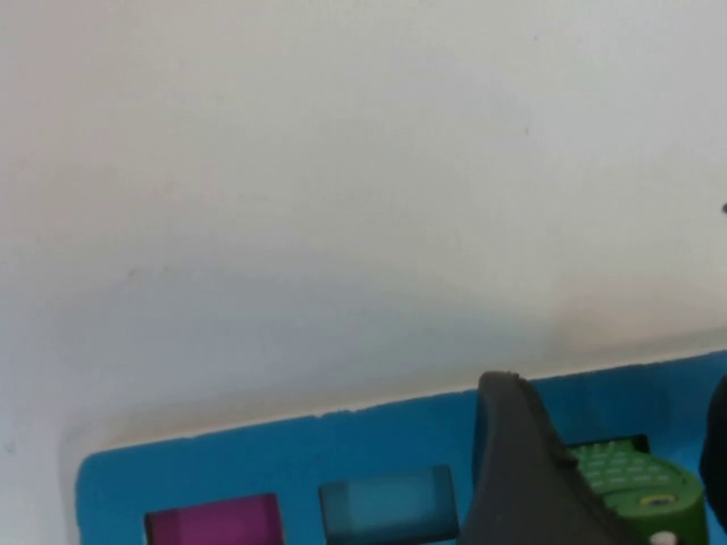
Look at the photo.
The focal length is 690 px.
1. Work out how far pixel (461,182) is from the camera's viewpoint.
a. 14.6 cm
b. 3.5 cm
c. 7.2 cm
a
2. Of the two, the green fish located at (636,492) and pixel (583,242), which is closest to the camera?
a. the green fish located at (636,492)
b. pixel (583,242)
a
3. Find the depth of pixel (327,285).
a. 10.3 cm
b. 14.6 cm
b
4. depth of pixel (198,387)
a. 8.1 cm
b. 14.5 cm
b
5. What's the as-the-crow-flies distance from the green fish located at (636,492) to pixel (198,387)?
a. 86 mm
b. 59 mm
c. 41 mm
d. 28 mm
a
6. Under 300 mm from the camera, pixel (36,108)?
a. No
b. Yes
b
